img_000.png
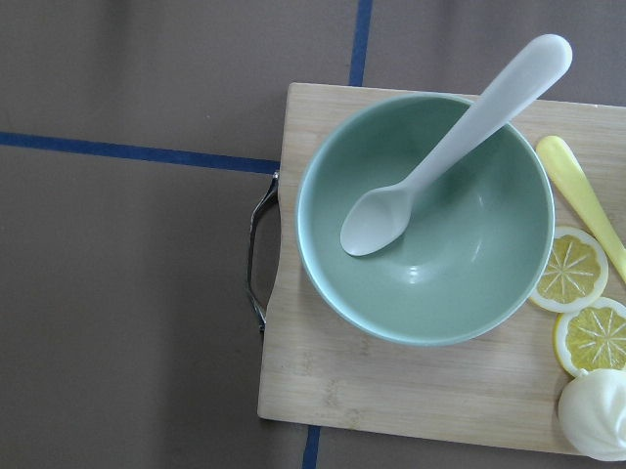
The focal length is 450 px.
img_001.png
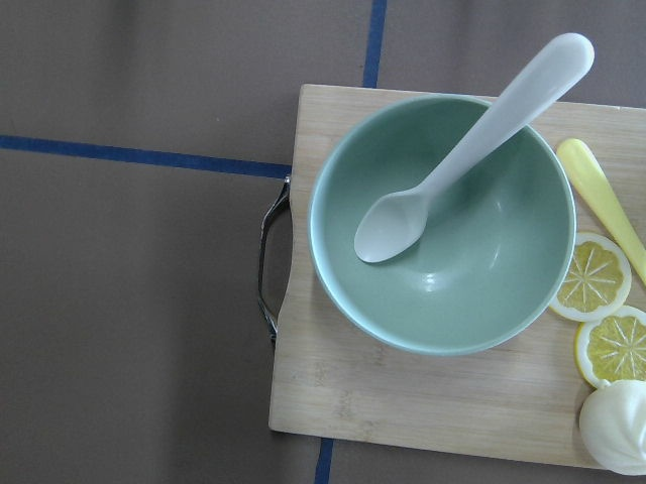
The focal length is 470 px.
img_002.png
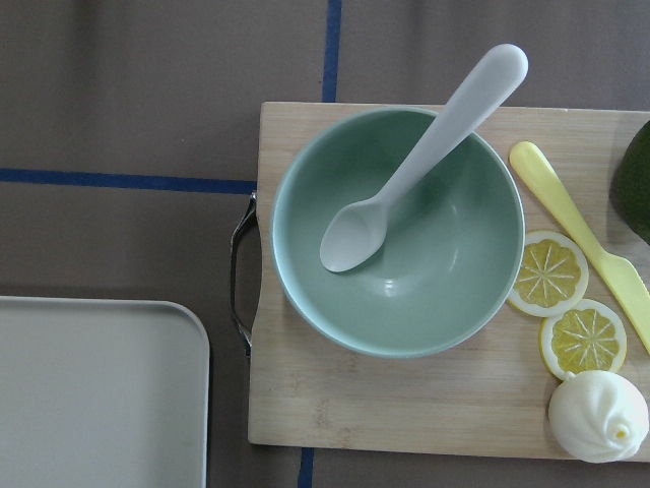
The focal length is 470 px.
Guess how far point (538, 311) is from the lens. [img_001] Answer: 23.5 cm
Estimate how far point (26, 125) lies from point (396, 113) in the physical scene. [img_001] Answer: 27.9 cm
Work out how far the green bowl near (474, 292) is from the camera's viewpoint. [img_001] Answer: 27.5 cm
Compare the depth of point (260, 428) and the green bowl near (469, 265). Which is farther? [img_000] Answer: point (260, 428)
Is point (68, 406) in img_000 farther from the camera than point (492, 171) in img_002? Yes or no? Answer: yes
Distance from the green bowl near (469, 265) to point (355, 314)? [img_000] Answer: 8.1 cm
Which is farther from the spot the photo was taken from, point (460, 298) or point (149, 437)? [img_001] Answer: point (149, 437)
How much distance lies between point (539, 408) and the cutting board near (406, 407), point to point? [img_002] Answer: 9.1 cm
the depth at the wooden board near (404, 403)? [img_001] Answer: 31.5 cm
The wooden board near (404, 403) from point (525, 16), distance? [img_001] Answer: 28.0 cm
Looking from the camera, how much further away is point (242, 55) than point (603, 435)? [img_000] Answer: 6.1 cm
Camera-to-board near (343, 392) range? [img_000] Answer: 31.7 cm
